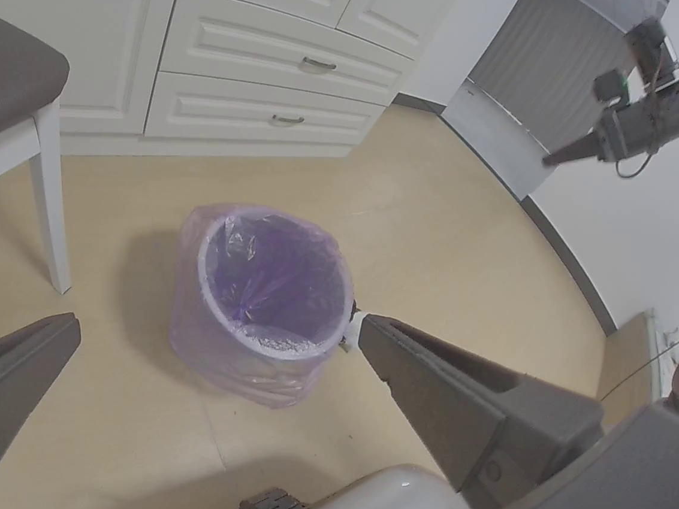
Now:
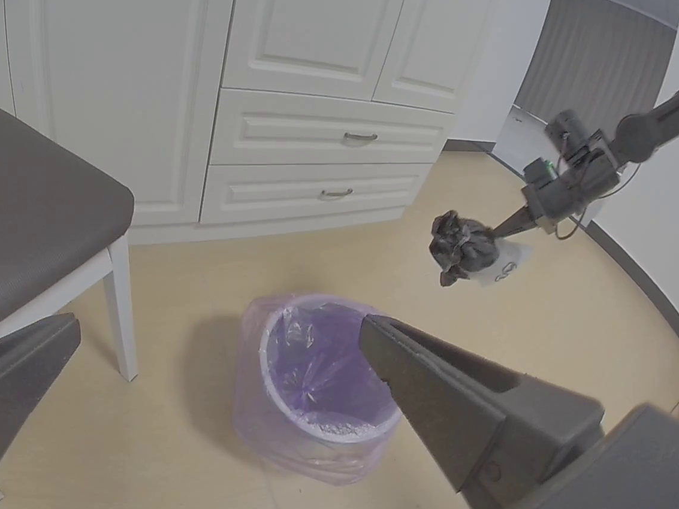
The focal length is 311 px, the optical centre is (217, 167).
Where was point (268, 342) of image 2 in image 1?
[208, 250]
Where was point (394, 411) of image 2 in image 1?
[334, 331]
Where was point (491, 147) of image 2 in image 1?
[441, 110]
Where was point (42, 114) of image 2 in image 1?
out of view
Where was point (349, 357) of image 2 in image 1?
[289, 275]
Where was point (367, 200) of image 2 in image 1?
[316, 132]
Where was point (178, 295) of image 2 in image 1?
[117, 208]
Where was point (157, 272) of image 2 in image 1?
[97, 183]
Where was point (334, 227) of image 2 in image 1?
[281, 156]
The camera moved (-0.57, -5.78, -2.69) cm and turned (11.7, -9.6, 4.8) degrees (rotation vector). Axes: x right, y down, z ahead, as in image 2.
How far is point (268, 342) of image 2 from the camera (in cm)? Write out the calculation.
Same point in image 1: (208, 250)
Lens distortion: too large to triangulate
Estimated depth ≈ 40.0 cm
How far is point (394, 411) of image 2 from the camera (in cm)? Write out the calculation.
Same point in image 1: (334, 331)
Lens distortion: too large to triangulate
Estimated depth ≈ 30.4 cm
